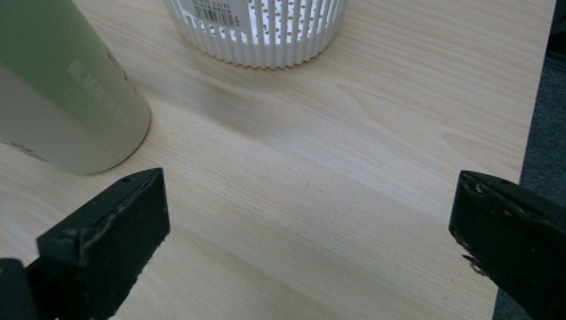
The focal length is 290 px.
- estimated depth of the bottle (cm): 14.3
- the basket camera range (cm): 20.3
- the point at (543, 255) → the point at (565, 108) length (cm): 135.2
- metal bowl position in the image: No metal bowl in view.
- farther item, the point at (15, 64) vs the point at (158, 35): point at (158, 35)
